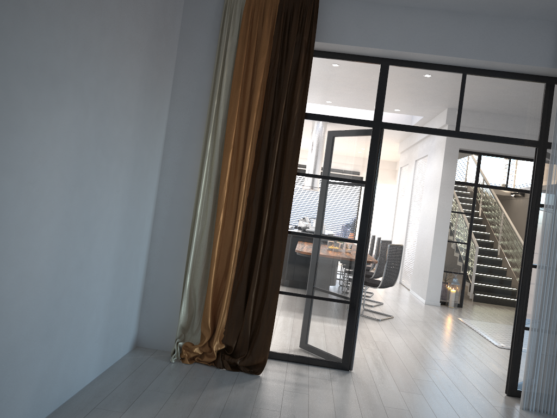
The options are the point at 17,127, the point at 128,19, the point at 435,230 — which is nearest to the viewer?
the point at 17,127

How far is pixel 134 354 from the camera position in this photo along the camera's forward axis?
3.82m

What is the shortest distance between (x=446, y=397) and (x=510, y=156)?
5740mm

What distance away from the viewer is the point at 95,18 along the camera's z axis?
102 inches

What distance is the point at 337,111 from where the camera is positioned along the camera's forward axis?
419 centimetres

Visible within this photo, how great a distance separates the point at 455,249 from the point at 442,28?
5.27 meters

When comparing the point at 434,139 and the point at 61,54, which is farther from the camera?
the point at 434,139

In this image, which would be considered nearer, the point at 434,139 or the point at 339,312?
the point at 339,312

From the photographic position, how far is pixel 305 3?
392 cm

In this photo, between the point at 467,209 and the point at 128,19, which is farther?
the point at 467,209

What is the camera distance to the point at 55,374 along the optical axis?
8.82ft

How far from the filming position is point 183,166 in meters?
4.03

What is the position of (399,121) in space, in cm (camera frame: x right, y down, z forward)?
(104, -65, 415)

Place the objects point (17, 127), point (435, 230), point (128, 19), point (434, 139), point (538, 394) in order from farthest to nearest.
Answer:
point (434, 139) → point (435, 230) → point (538, 394) → point (128, 19) → point (17, 127)

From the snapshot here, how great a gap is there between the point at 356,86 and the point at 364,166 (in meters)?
0.69

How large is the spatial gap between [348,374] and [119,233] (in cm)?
219

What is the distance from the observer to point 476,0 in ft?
12.1

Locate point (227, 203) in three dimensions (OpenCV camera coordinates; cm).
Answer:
(-42, 6, 392)

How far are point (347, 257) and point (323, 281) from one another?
0.96 ft

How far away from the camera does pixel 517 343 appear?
4.03 metres

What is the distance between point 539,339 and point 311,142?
7.87ft

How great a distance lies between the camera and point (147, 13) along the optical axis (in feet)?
10.9

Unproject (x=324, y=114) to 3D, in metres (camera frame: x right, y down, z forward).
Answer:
(0.40, -0.71, 4.19)
